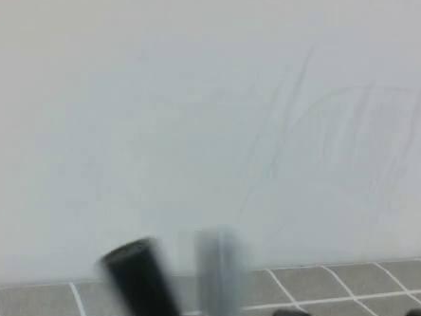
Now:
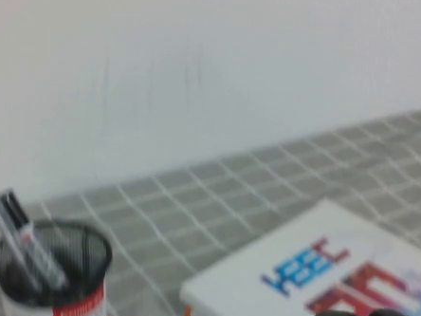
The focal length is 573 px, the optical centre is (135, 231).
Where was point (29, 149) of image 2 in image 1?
[143, 184]
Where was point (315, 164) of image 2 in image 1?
out of view
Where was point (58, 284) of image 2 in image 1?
out of view
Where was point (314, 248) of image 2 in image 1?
out of view
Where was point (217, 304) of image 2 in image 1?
out of view
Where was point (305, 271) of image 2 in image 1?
out of view
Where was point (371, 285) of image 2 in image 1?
out of view
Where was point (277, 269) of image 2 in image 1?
out of view
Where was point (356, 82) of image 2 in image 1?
out of view
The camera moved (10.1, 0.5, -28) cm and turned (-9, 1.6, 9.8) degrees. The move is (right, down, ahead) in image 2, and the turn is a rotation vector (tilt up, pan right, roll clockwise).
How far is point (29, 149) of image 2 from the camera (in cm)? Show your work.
Same point in image 1: (143, 184)
Lens distortion: small
Without the rotation = (143, 184) rotated by (9, -1.6, -9.8) degrees = (111, 93)
Parallax in x = 111 − 29 = 82 px
Pixels from centre = 111 − 135 = -24 px
Depth = (focal length × move right − pixels from centre × move ahead) ÷ parallax = (573 × 10.1 − (-24) × (-28)) ÷ 82 = (5787.3 − 672) ÷ 82 = 5115.3 ÷ 82 = 62.4 cm
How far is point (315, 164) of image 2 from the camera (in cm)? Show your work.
Same point in image 1: out of view, so can't triangulate
Depth by eye ≈ 72.9 cm
